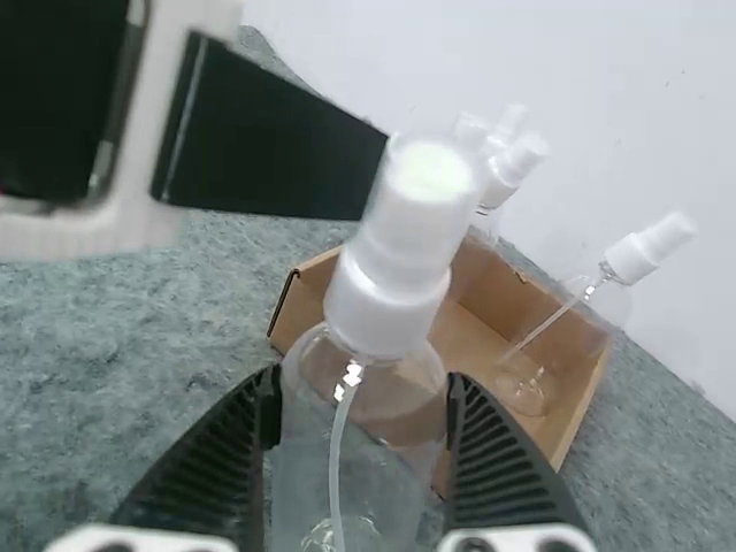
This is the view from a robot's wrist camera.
closest to cam between the bottle at <366, 397> and pixel <688, 445>? Use a full sentence.
=> The nearer to the camera, of the bottle at <366, 397> and pixel <688, 445>, is the bottle at <366, 397>.
